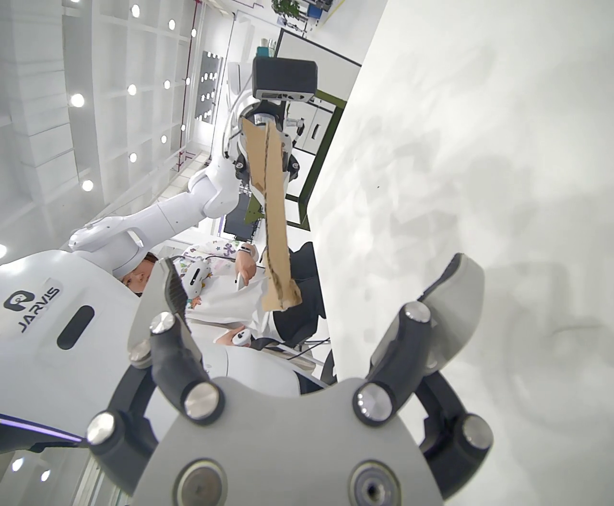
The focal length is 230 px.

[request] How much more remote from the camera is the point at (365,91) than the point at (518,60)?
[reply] Approximately 312 millimetres.
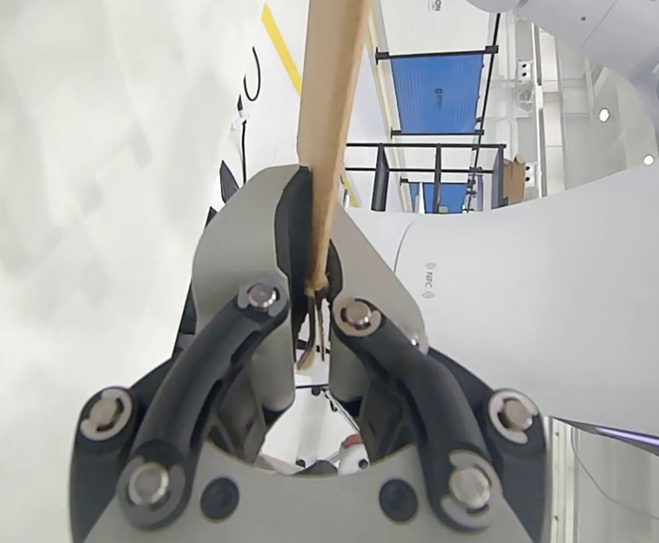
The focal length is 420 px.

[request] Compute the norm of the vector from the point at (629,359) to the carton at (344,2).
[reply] My estimate is 363 millimetres.
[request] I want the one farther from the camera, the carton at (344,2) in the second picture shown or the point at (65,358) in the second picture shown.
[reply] The point at (65,358) in the second picture shown, by depth.
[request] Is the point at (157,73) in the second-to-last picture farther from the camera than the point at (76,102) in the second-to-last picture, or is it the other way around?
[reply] The more distant is the point at (157,73) in the second-to-last picture.
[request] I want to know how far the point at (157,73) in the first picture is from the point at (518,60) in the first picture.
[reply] Approximately 6520 millimetres.
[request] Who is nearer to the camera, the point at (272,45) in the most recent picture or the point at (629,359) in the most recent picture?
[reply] The point at (629,359) in the most recent picture sits closer.
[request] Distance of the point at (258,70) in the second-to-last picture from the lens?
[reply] About 218 millimetres from the camera.
